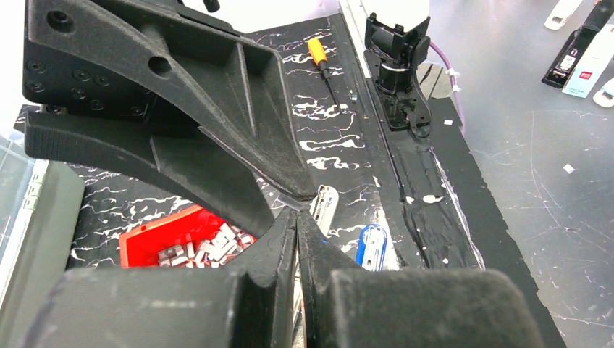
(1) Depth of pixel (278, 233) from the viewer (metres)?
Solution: The camera is 0.106 m from pixel (278, 233).
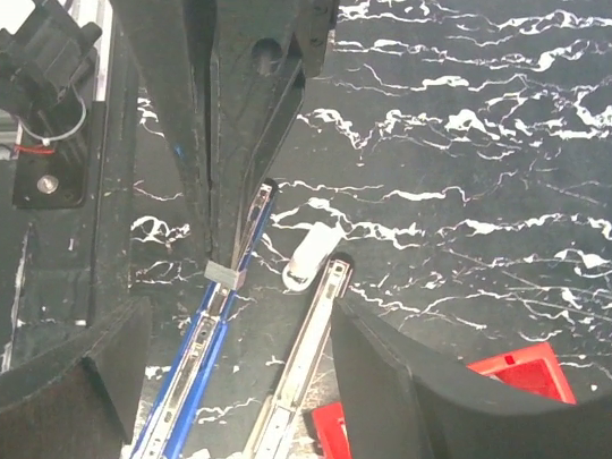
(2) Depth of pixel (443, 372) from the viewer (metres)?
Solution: The camera is 0.086 m from pixel (443, 372).
